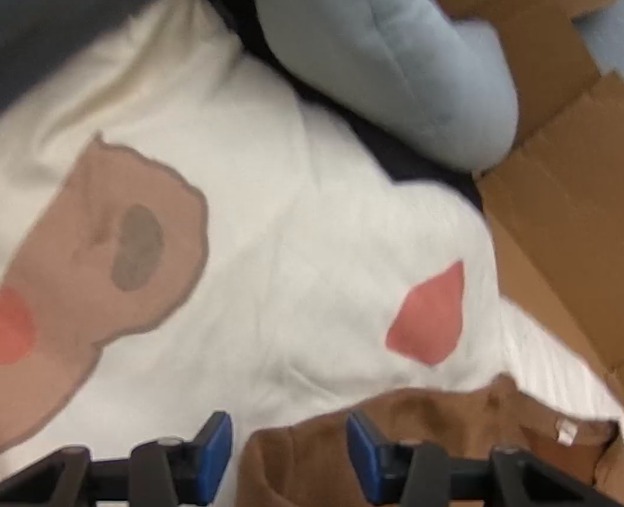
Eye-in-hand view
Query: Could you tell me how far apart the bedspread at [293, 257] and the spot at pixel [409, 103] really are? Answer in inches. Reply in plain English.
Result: In the real scene, the bedspread at [293, 257] and the spot at pixel [409, 103] are separated by 4.0 inches, point to point.
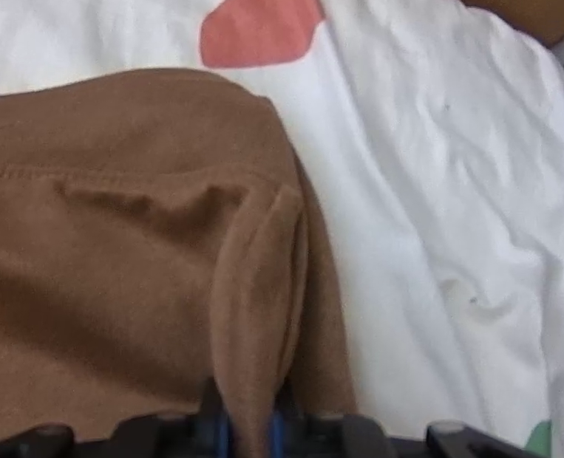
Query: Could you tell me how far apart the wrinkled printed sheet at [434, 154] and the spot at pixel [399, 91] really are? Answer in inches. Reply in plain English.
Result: In the real scene, the wrinkled printed sheet at [434, 154] and the spot at pixel [399, 91] are separated by 1.4 inches, point to point.
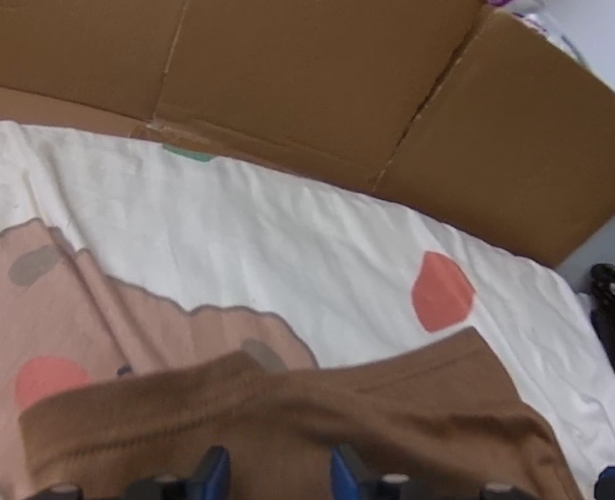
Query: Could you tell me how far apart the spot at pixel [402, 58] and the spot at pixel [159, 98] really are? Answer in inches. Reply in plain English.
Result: In the real scene, the spot at pixel [402, 58] and the spot at pixel [159, 98] are separated by 7.8 inches, point to point.
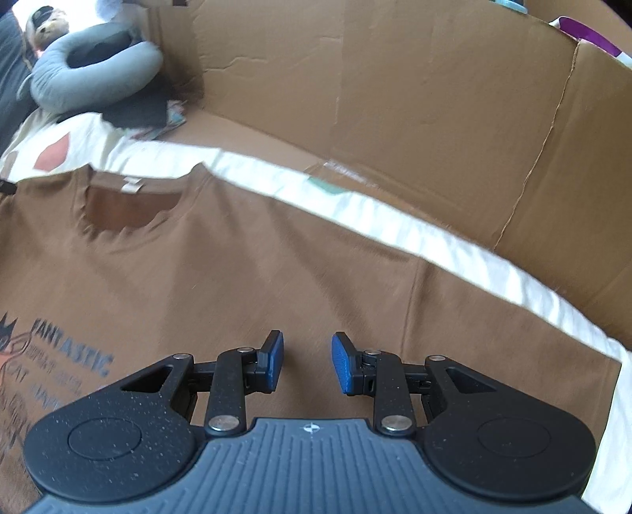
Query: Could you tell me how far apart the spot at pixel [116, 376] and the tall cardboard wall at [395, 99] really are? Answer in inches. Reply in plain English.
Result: In the real scene, the spot at pixel [116, 376] and the tall cardboard wall at [395, 99] are separated by 12.2 inches, point to point.
